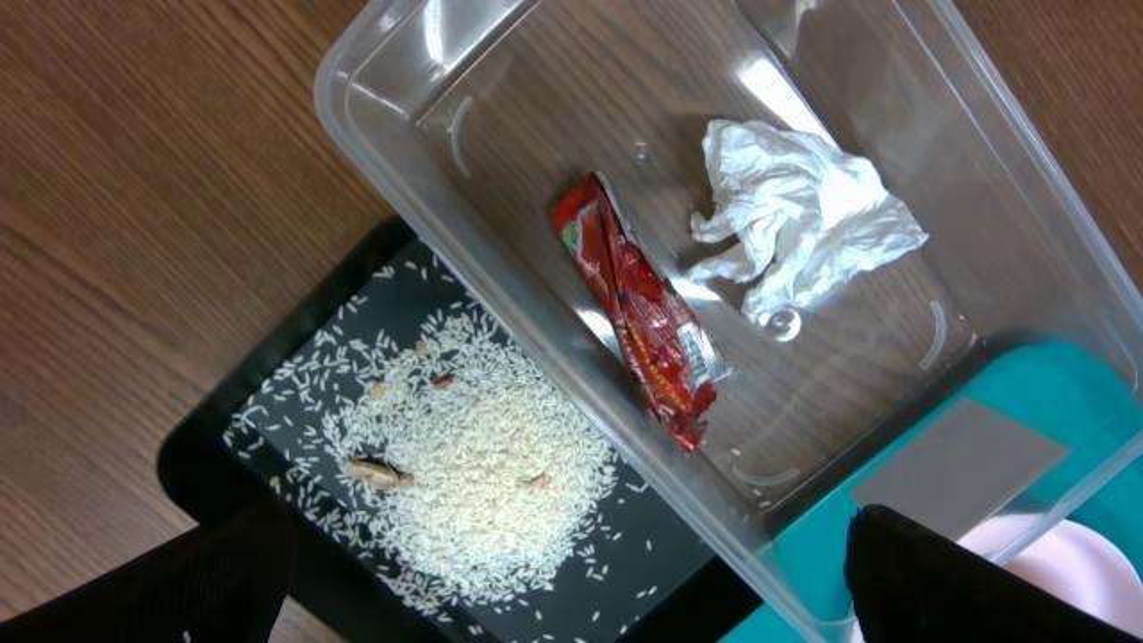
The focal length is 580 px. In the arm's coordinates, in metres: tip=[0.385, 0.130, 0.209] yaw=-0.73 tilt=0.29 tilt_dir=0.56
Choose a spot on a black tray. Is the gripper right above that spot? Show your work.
Black tray: pixel (700, 604)
Spot straight below the gripper: (546, 355)
Error right in the picture ≈ 0.092 m
Error up in the picture ≈ -0.167 m
Picture right, in the arm's axes = (cos(yaw), sin(yaw)) = (cos(-0.73), sin(-0.73)) = (0.745, -0.667)
Picture up, in the arm's axes = (-sin(yaw), cos(yaw)) = (0.667, 0.745)
Move = error right × picture right + error up × picture up = 0.092 × (0.745, -0.667) + (-0.167) × (0.667, 0.745) = (-0.043, -0.186) m
Goal = tip + move = (0.385, 0.130) + (-0.043, -0.186) = (0.342, -0.056) m
Distance to move = √((-0.043)² + (-0.186)²) = 0.191 m
Lined up (within 0.02 m)? 0.191 ≥ 0.02, so no
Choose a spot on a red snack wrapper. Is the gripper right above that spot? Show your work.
Red snack wrapper: pixel (675, 365)
Spot straight below the gripper: (546, 355)
Error right in the picture ≈ 0.066 m
Error up in the picture ≈ -0.020 m
Picture right, in the arm's axes = (cos(yaw), sin(yaw)) = (cos(-0.73), sin(-0.73)) = (0.745, -0.667)
Picture up, in the arm's axes = (-sin(yaw), cos(yaw)) = (0.667, 0.745)
Move = error right × picture right + error up × picture up = 0.066 × (0.745, -0.667) + (-0.020) × (0.667, 0.745) = (0.036, -0.059) m
Goal = tip + move = (0.385, 0.130) + (0.036, -0.059) = (0.421, 0.071) m
Distance to move = √(0.036² + (-0.059)²) = 0.069 m
Lined up (within 0.02 m)? 0.069 ≥ 0.02, so no
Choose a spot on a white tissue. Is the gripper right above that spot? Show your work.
White tissue: pixel (811, 213)
Spot straight below the gripper: (546, 355)
Error right in the picture ≈ 0.113 m
Error up in the picture ≈ 0.054 m
Picture right, in the arm's axes = (cos(yaw), sin(yaw)) = (cos(-0.73), sin(-0.73)) = (0.745, -0.667)
Picture up, in the arm's axes = (-sin(yaw), cos(yaw)) = (0.667, 0.745)
Move = error right × picture right + error up × picture up = 0.113 × (0.745, -0.667) + 0.054 × (0.667, 0.745) = (0.120, -0.035) m
Goal = tip + move = (0.385, 0.130) + (0.120, -0.035) = (0.505, 0.095) m
Distance to move = √(0.120² + (-0.035)²) = 0.125 m
Lined up (within 0.02 m)? 0.125 ≥ 0.02, so no
